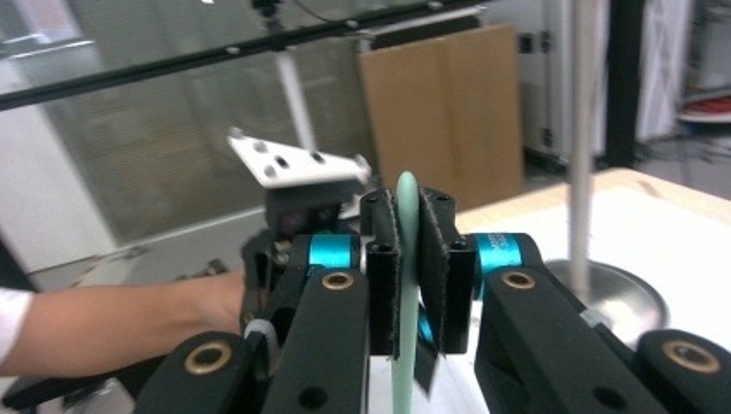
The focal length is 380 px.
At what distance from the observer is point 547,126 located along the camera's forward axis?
2050 mm

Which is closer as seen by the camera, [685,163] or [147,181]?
[685,163]

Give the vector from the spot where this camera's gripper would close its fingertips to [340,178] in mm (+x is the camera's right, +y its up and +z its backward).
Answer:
(-23, 22, -94)

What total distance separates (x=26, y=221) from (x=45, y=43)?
1.080 meters

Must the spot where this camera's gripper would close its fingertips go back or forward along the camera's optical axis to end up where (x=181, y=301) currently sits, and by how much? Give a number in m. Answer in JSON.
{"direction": "forward", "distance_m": 0.194}

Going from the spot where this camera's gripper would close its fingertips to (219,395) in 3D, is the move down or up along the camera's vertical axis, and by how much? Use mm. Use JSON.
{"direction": "down", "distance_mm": 17}

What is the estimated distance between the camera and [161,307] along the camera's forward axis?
31.3cm

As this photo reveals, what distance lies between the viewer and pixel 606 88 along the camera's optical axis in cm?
121.3

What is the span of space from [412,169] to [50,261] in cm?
241.2

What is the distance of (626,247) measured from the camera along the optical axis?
0.450m

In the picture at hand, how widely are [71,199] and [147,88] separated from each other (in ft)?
2.810

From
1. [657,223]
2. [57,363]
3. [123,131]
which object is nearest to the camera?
[57,363]

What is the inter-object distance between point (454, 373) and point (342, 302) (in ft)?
1.058

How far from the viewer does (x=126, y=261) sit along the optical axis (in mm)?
2310

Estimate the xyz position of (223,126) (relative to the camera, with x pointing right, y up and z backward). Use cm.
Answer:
(-88.8, 49.7, -233.5)

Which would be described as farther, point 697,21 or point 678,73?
point 697,21

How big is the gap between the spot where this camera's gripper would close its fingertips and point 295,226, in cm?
10.7

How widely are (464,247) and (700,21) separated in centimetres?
336.6

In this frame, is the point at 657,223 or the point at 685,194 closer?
the point at 657,223

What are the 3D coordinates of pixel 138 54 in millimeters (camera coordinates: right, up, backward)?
(-1289, 865, -2115)

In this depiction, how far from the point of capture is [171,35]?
6.948ft

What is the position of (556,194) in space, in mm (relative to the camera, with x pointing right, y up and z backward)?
(324, 21, -636)

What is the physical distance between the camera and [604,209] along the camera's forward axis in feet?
1.769

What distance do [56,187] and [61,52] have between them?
793 millimetres

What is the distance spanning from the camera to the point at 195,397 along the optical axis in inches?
1.84

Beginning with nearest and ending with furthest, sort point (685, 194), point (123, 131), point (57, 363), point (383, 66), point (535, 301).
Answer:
point (535, 301)
point (57, 363)
point (685, 194)
point (383, 66)
point (123, 131)

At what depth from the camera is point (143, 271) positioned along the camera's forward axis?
212.0cm
